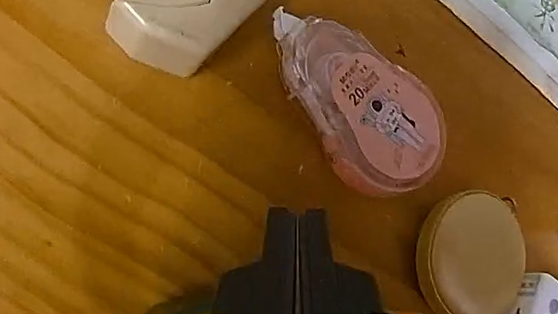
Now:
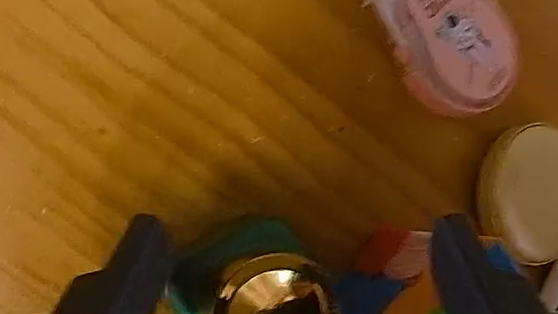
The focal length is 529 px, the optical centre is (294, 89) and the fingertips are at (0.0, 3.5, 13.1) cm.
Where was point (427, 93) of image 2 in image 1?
[357, 178]
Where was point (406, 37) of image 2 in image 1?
[333, 127]
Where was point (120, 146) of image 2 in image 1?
[66, 256]
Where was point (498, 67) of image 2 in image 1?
[426, 145]
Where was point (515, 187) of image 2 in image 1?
[453, 256]
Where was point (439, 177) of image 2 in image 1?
[376, 256]
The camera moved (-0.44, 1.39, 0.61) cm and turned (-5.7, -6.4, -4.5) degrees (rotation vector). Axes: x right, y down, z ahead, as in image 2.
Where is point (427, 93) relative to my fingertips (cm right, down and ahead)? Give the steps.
In image 1: (357, 178)
Lens distortion: small
Without the rotation = (357, 178) rotated by (5.7, 6.4, 4.5) degrees = (412, 133)
Disparity in y = 133 − 93 = 40 px
Pixels from centre = 133 − 89 = 44 px
Depth = (focal length × move down − pixels from centre × move ahead) ÷ disparity = (529 × 1.39 − 44 × 0.61) ÷ 40 = (735.31 − 26.84) ÷ 40 = 708.47 ÷ 40 = 17.7 cm
Right of the camera = (x − centre x) × depth ÷ focal length = (427 − 294) × 17.7 ÷ 529 = 4.5 cm
Down from the camera = (y − centre y) × depth ÷ focal length = (93 − 89) × 17.7 ÷ 529 = 0.1 cm
From the fingertips = (right, down, depth) − fingertips = (4.5, 0.1, 17.7) − (0.0, 3.5, 13.1) = (4.5, -3.4, 4.6) cm
Between the fingers? no
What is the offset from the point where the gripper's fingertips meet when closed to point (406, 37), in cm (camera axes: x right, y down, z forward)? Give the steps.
In image 1: (333, 127)
Lens distortion: small
Without the rotation = (333, 127) rotated by (5.7, 6.4, 4.5) degrees = (392, 80)
Disparity in y = 80 − 37 = 43 px
Pixels from centre = 80 − 89 = -9 px
Depth = (focal length × move down − pixels from centre × move ahead) ÷ disparity = (529 × 1.39 − (-9) × 0.61) ÷ 43 = (735.31 − (-5.49)) ÷ 43 = 740.8 ÷ 43 = 17.2 cm
Right of the camera = (x − centre x) × depth ÷ focal length = (406 − 294) × 17.2 ÷ 529 = 3.6 cm
Down from the camera = (y − centre y) × depth ÷ focal length = (37 − 89) × 17.2 ÷ 529 = -1.7 cm
From the fingertips = (right, down, depth) − fingertips = (3.6, -1.7, 17.2) − (0.0, 3.5, 13.1) = (3.6, -5.2, 4.1) cm
Between the fingers? no
